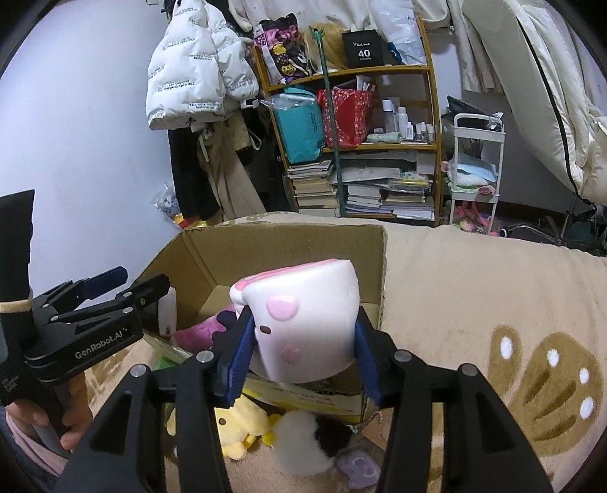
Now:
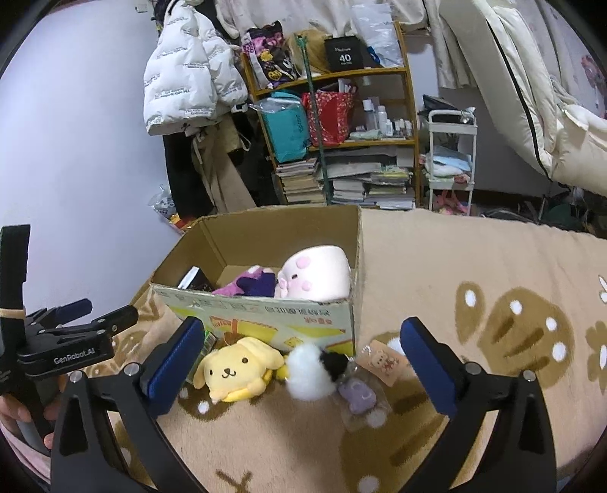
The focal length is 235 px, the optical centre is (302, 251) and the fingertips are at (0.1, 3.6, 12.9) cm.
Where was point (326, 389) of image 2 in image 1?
[321, 466]
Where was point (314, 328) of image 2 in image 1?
[311, 404]
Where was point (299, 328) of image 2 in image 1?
[291, 401]
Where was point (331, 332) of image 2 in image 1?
[334, 409]
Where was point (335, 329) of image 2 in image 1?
[339, 408]
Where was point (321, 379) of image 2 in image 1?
[316, 456]
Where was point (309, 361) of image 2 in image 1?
[302, 434]
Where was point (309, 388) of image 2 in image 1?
[299, 462]
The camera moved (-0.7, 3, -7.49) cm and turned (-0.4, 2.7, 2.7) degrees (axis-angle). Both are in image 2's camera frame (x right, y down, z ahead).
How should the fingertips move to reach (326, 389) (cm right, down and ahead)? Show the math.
Match in image 1: (321, 466)
Lens distortion: too large to triangulate
Depth ≈ 19.7 cm
Right of the camera ≈ 2.3 cm
Down from the camera ≈ 13.3 cm
From the fingertips = (right, down, depth) − fingertips = (2.3, 13.3, 19.7) − (0.1, 3.6, 12.9) = (2.2, 9.7, 6.8) cm
Between the fingers? no
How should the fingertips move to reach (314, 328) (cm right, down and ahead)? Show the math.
Match in image 1: (311, 404)
Lens distortion: too large to triangulate
Depth ≈ 20.9 cm
Right of the camera ≈ 1.1 cm
Down from the camera ≈ 7.1 cm
From the fingertips = (right, down, depth) − fingertips = (1.1, 7.1, 20.9) − (0.1, 3.6, 12.9) = (1.0, 3.5, 8.0) cm
Between the fingers? no
